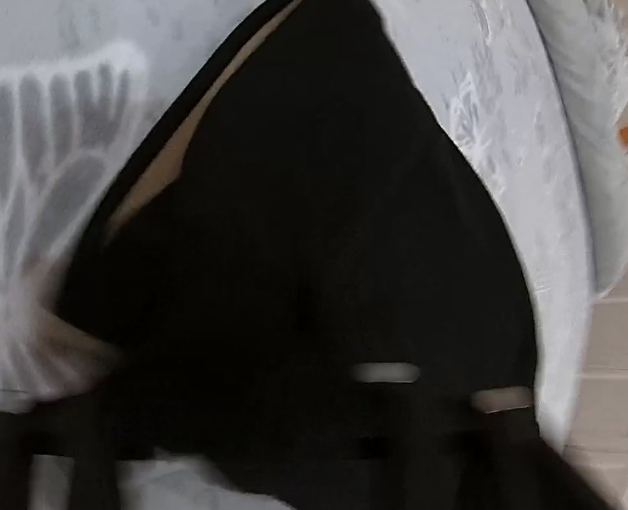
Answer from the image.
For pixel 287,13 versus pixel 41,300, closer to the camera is pixel 41,300.
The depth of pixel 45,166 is 87 millimeters.
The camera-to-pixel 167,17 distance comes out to 110 millimeters.
